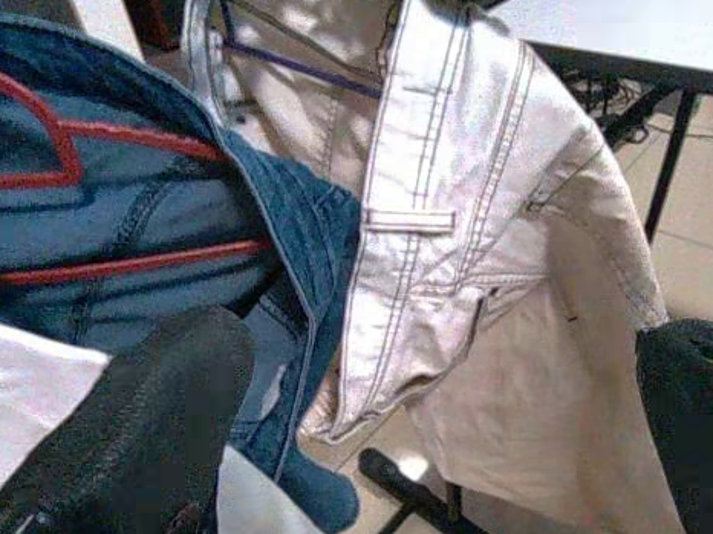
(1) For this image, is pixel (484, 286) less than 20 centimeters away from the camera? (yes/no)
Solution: No.
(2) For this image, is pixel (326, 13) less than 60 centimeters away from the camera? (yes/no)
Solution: Yes.
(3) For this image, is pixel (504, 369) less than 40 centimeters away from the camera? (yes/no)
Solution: No.
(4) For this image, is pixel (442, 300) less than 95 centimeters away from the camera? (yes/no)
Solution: Yes.
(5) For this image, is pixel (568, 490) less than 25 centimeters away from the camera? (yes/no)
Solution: No.
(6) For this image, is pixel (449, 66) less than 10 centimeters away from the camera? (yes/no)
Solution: No.
